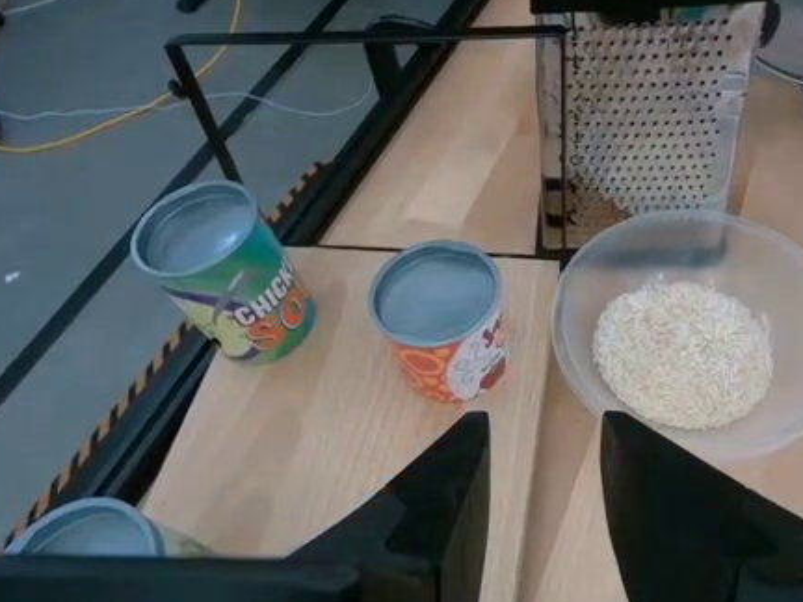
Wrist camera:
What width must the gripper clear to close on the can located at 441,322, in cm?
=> 5.9 centimetres
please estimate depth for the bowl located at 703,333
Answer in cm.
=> 36.1 centimetres
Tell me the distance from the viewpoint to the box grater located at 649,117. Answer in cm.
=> 32.6 centimetres
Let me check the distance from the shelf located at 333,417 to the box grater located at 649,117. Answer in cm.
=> 23.6 centimetres
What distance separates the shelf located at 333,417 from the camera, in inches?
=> 12.8 inches
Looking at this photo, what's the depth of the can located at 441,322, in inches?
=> 11.4 inches
